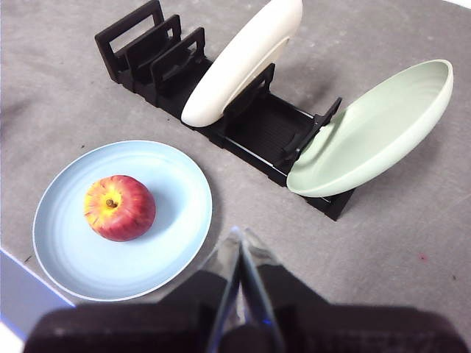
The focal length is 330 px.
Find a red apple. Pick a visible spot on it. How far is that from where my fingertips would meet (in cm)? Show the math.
Where the fingertips would meet: pixel (241, 239), depth ≈ 13.4 cm
Red apple: pixel (119, 208), depth ≈ 34.2 cm
Ahead = object depth - fingertip depth = 34.2 - 13.4 = 20.8 cm
Right of the fingertips ≈ -12.5 cm
Down from the fingertips ≈ 0.8 cm
Total distance = √(ahead² + right² + down²) = √(20.8² + (-12.5)² + 0.8²) = 24.3 cm
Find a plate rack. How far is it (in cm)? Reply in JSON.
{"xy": [257, 129], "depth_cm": 47.2}
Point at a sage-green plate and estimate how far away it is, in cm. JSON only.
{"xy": [375, 129], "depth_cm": 38.9}
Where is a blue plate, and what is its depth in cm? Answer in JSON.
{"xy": [177, 191], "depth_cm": 41.8}
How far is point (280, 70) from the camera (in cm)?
54.4
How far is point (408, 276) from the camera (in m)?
0.37
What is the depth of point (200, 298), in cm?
8.0
